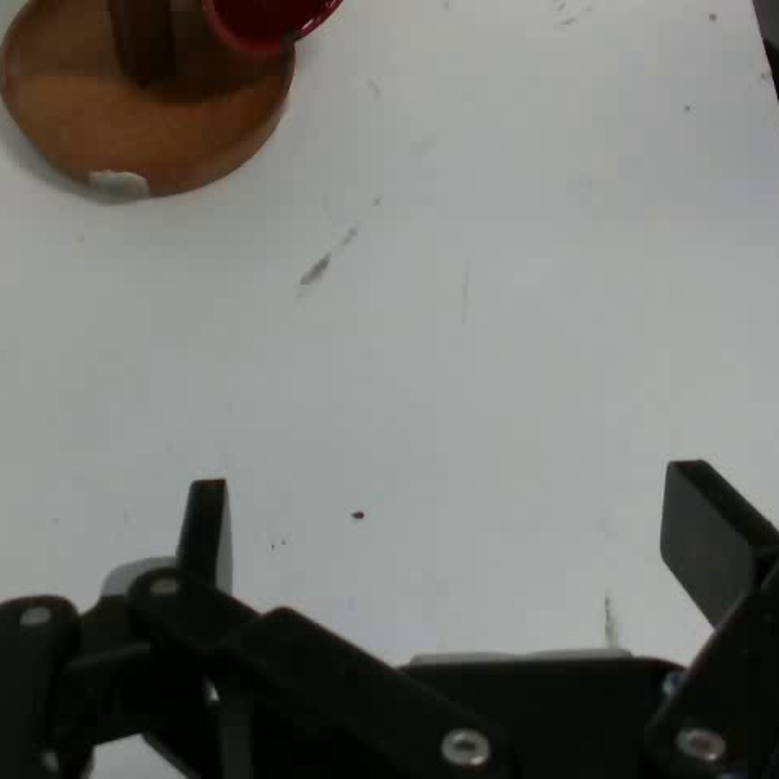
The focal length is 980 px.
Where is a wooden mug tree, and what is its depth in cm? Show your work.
Pixel: (122, 87)
Edge pixels: (4, 97), (285, 97)
Apparent size = 285 − 4 = 281 px
Actual size ≈ 13.8 cm
Distance from the camera = focal length × actual size ÷ apparent size = 980 × 13.8 ÷ 281 = 48.1 cm
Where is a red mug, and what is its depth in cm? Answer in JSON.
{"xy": [259, 26], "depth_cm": 46.2}
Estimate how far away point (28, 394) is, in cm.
43.7
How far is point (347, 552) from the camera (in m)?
0.409
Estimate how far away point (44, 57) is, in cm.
49.9
